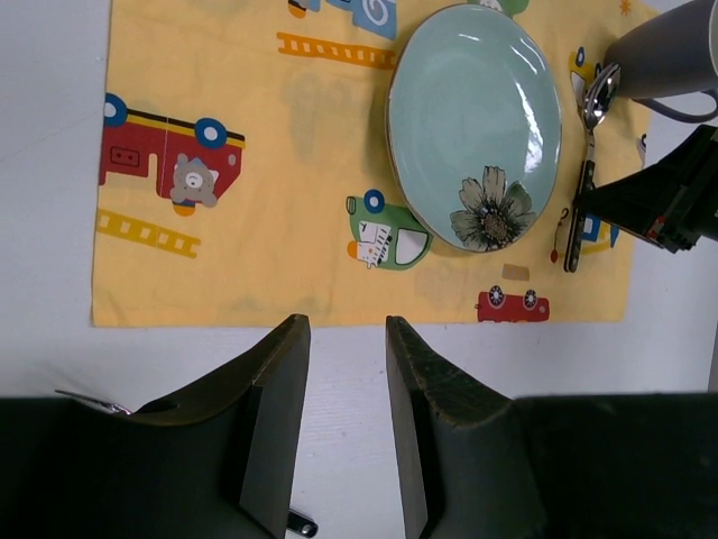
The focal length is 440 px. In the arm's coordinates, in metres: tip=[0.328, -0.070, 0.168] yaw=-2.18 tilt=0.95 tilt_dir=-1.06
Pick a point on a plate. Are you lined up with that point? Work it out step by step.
Plate: pixel (471, 111)
Spot straight below the gripper: (229, 288)
Gap right in the picture: about 0.201 m
Gap up in the picture: about 0.138 m
Picture right, in the arm's axes = (cos(yaw), sin(yaw)) = (cos(-2.18), sin(-2.18)) = (-0.572, -0.820)
Picture up, in the arm's axes = (-sin(yaw), cos(yaw)) = (0.820, -0.572)
Move = gap right * picture right + gap up * picture up = 0.201 * (-0.572, -0.820) + 0.138 * (0.820, -0.572) = (-0.002, -0.244) m
Goal = tip + move = (0.328, -0.070) + (-0.002, -0.244) = (0.326, -0.314) m
Length of the move = sqrt((-0.002)^2 + (-0.244)^2) = 0.244 m
Lined up (within 0.02 m)? 0.244 >= 0.02, so no
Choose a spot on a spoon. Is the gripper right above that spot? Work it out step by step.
Spoon: pixel (585, 170)
Spot straight below the gripper: (229, 288)
Gap right in the picture: about 0.365 m
Gap up in the picture: about 0.102 m
Picture right, in the arm's axes = (cos(yaw), sin(yaw)) = (cos(-2.18), sin(-2.18)) = (-0.572, -0.820)
Picture up, in the arm's axes = (-sin(yaw), cos(yaw)) = (0.820, -0.572)
Move = gap right * picture right + gap up * picture up = 0.365 * (-0.572, -0.820) + 0.102 * (0.820, -0.572) = (-0.125, -0.358) m
Goal = tip + move = (0.328, -0.070) + (-0.125, -0.358) = (0.203, -0.428) m
Length of the move = sqrt((-0.125)^2 + (-0.358)^2) = 0.379 m
Lined up (within 0.02 m)? 0.379 >= 0.02, so no
